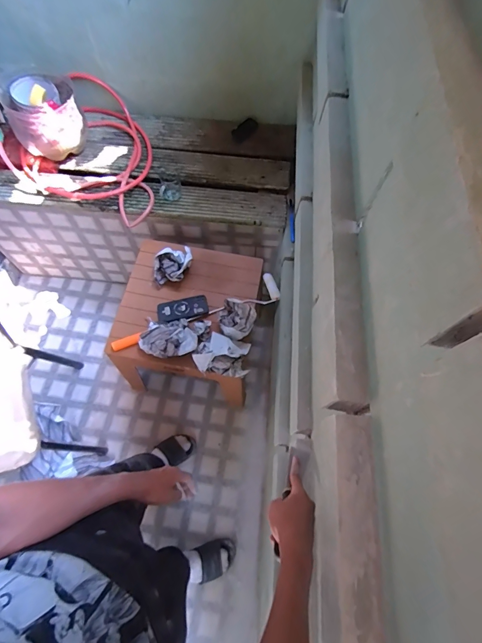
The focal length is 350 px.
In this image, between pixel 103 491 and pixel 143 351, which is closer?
pixel 103 491

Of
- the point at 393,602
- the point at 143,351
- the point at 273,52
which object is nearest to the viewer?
the point at 393,602

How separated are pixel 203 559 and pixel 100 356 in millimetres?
938

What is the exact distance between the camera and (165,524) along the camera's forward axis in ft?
4.47

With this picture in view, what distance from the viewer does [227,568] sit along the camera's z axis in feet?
4.19

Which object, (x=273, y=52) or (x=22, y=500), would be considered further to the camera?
(x=273, y=52)

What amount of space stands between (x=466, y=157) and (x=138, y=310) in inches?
43.96

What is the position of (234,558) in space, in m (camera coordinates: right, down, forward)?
(-0.025, 0.897, 1.316)

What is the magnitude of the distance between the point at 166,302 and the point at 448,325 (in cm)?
107.5

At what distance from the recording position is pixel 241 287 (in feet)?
4.10

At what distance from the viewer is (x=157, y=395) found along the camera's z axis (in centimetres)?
154.8

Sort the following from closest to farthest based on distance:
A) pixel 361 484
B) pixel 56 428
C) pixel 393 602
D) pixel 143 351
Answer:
1. pixel 393 602
2. pixel 361 484
3. pixel 143 351
4. pixel 56 428

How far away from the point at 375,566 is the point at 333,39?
950 mm

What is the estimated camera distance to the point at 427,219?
0.834 feet

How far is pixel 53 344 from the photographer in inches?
63.67

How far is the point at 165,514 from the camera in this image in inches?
54.53

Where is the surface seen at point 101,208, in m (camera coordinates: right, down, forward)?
(-0.512, -0.414, 1.290)

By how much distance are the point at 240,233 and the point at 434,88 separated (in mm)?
1110

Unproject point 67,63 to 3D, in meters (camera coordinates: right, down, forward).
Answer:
(-0.653, -0.969, 1.321)

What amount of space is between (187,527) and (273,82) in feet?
5.72

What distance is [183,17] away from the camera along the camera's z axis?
1238 mm

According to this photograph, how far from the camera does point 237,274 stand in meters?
1.27

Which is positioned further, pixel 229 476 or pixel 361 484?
pixel 229 476
